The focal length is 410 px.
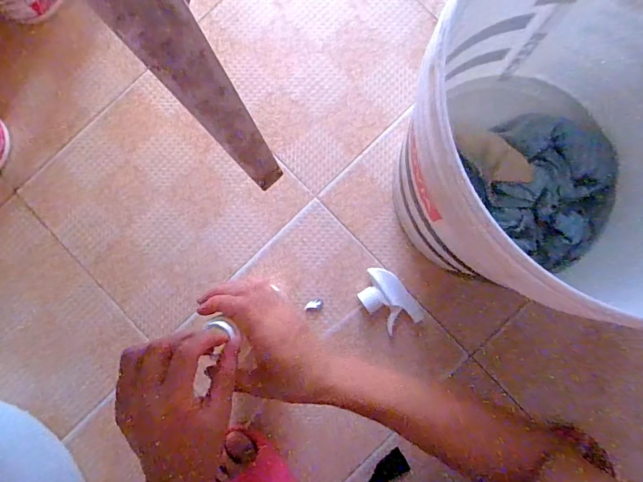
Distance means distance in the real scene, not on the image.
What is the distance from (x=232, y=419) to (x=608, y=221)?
541 millimetres

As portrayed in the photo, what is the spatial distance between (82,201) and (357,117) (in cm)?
40.7

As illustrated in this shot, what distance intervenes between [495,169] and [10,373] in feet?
2.278

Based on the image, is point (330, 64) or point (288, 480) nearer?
point (288, 480)

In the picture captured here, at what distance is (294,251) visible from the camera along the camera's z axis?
0.564 meters

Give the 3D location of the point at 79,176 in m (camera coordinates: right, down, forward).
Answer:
(-0.344, -0.091, 0.580)

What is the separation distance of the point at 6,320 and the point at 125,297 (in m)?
0.166

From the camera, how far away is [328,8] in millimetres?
586

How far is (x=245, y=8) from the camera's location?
59.1cm

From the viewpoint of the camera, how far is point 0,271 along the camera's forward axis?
1.871 ft

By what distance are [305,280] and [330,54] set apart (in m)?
0.324

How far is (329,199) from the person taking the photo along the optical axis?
565mm

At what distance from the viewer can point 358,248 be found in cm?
55.8

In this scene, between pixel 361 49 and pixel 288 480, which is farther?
pixel 361 49

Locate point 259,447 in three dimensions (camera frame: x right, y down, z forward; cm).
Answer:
(-7.9, 26.7, 52.7)

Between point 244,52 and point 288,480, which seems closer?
point 288,480

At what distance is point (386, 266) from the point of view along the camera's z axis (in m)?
0.557

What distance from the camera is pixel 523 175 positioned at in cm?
49.8

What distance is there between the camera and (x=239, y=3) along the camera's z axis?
59.3cm

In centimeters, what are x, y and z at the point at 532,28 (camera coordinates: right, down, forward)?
(22.1, -22.3, 42.8)

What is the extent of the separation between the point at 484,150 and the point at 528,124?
0.280 ft
